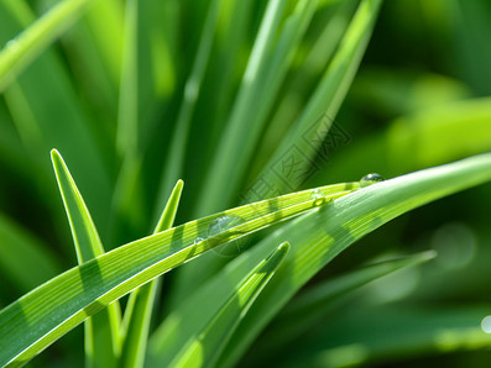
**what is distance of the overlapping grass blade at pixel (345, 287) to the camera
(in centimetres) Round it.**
I'd estimate 22 centimeters.

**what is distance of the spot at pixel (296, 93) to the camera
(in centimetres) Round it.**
I'd estimate 27 centimeters.

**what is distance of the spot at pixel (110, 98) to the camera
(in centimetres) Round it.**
I'd estimate 27 centimeters.

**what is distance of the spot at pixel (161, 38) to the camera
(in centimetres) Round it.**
I'd estimate 25 centimeters.

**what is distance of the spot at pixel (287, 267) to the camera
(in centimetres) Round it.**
I'd estimate 20 centimeters.

